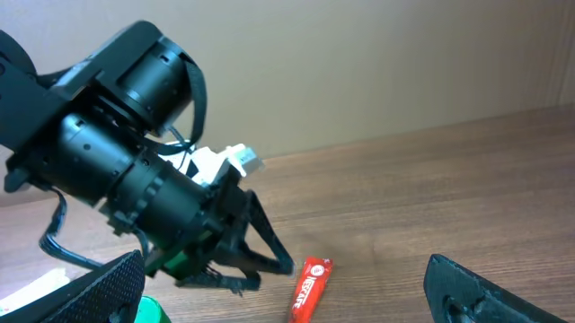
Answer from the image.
**Question:** Along the approach vector, what's the offset from the TCP to the red sachet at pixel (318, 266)? Use a full sentence.
**Answer:** Ignoring sideways offset, the red sachet is ahead of the fingertips along the approach axis by 176 millimeters.

**Question:** Estimate the left/right move needed to align the gripper with the red sachet. Use a full sentence.
**Answer:** The horizontal offset in the image from the tool tip to the red sachet is 37 millimeters to the right.

